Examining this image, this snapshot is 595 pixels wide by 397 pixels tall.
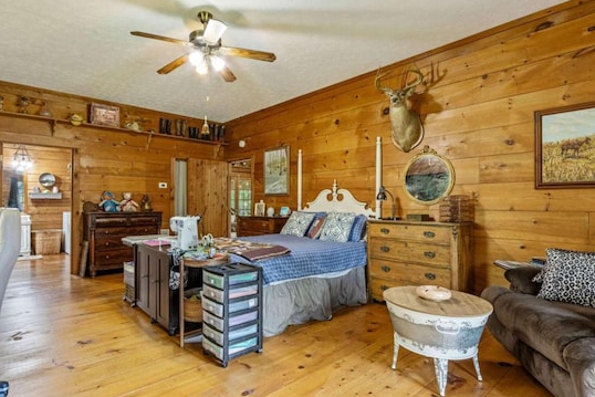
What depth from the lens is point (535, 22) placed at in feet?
10.2

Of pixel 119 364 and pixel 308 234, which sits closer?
pixel 119 364

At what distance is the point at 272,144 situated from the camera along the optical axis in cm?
570

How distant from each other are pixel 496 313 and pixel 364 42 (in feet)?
9.11

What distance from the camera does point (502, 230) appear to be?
10.7ft

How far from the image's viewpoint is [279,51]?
364cm

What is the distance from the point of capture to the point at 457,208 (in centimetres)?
334

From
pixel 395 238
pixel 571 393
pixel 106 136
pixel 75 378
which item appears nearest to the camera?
pixel 571 393

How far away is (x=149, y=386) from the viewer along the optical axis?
1.97 metres

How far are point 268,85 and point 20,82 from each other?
3498 mm

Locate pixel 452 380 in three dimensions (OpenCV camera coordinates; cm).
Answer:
(98, 116, 214)

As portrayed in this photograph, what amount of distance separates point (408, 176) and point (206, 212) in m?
4.08

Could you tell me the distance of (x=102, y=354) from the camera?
2.36 metres

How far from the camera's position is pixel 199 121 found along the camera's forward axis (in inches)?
257

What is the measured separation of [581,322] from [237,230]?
4390 millimetres

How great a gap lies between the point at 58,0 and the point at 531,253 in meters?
4.62

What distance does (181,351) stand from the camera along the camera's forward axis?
2.46 meters

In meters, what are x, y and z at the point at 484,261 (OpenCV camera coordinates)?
(1.85, 0.63, 3.37)

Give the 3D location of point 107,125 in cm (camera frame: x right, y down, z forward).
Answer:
(-314, -120, 529)

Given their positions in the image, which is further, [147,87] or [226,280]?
[147,87]

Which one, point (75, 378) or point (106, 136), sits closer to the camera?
point (75, 378)

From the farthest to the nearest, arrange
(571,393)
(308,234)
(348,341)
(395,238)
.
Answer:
(308,234) → (395,238) → (348,341) → (571,393)

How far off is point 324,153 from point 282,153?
0.89 meters
